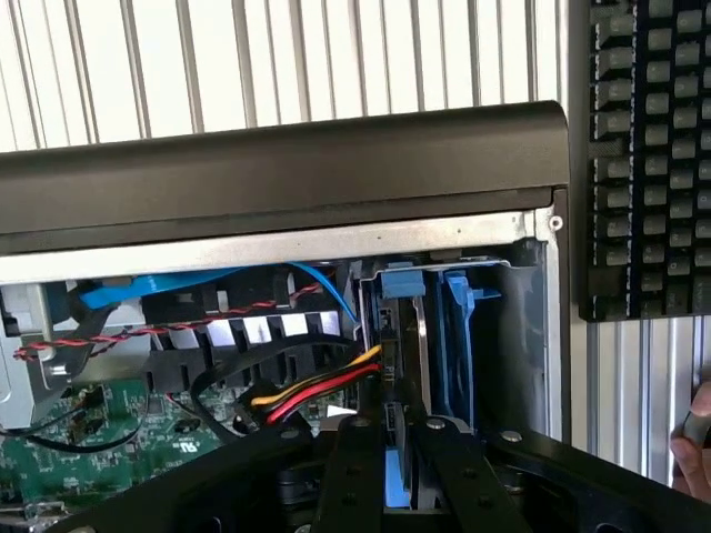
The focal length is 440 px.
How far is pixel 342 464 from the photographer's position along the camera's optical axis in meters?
0.09

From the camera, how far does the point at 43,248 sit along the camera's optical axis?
0.16 metres

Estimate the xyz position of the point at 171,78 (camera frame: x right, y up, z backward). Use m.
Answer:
(-0.135, 0.142, -0.318)

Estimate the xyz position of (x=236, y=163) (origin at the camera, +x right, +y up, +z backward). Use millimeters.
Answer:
(-41, 37, -151)

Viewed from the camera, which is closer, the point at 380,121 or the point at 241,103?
the point at 380,121

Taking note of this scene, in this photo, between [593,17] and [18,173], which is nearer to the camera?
[18,173]

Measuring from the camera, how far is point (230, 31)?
12.32 inches

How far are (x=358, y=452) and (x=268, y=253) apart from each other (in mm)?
84

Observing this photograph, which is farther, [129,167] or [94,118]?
[94,118]

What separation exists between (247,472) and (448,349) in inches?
5.64

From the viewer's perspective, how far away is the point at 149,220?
0.505 ft

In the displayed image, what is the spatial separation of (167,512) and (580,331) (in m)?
0.33

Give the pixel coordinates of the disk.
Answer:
[399, 476]

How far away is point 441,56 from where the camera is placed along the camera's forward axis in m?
0.31

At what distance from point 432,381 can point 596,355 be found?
0.19 m

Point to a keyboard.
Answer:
[650,157]

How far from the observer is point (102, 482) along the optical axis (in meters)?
0.34

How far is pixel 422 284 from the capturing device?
0.17m

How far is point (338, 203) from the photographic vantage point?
5.94 inches
